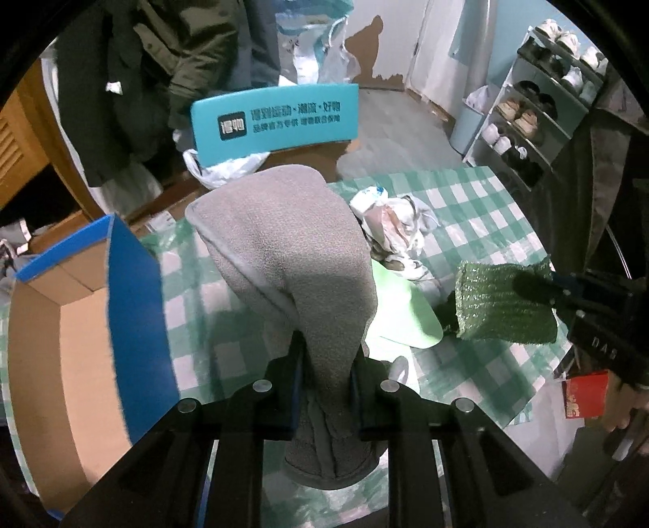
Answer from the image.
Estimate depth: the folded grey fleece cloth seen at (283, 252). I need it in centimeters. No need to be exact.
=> 13cm
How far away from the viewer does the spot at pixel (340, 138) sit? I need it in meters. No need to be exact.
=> 0.49m
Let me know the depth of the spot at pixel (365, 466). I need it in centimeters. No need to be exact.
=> 9cm
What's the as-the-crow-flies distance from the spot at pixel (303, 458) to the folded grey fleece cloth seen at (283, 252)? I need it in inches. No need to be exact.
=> 4in
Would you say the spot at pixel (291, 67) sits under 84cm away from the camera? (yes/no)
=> Yes
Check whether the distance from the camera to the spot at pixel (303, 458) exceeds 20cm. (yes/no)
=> No
